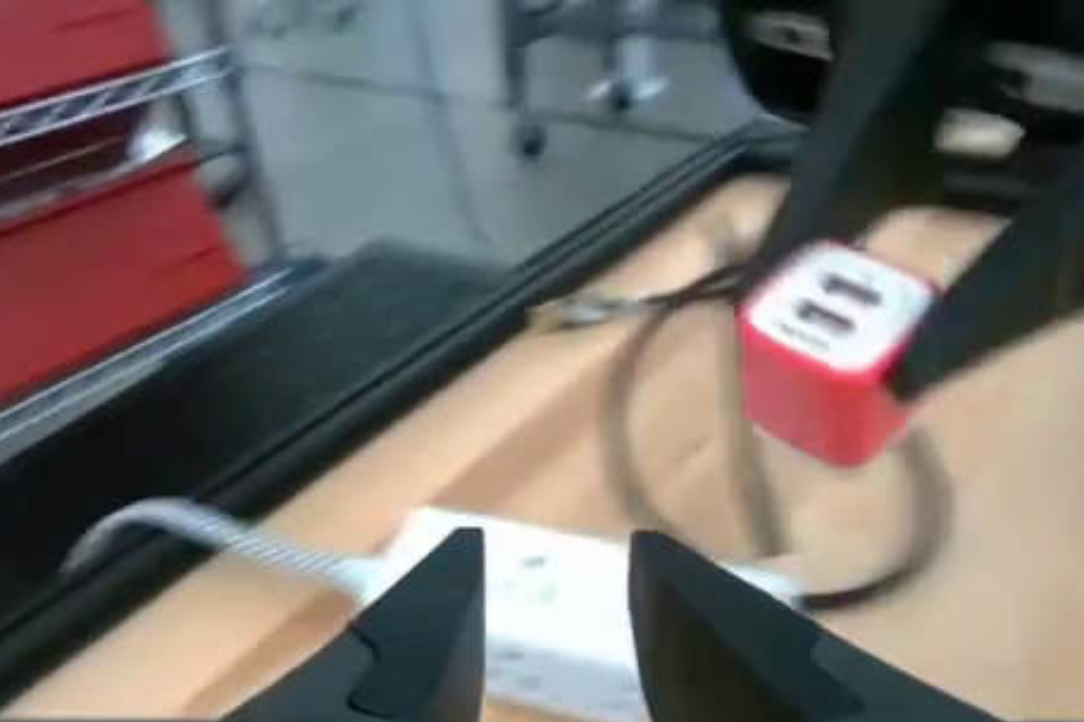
Prompt: If the small red charger cube seen at (837, 308) slid into the power strip seen at (563, 668), which way would the power strip seen at (563, 668) get knocked from the camera's view, left or right?
Response: left

Prompt: To make the small red charger cube seen at (837, 308) bump the power strip seen at (563, 668) by a sideways shove, should the shove go rightward or leftward, as the camera sees it?
Response: leftward

Prompt: Suppose the small red charger cube seen at (837, 308) were placed in the power strip seen at (563, 668)'s spot. Would it appear larger in the camera image than it does now?
Response: no

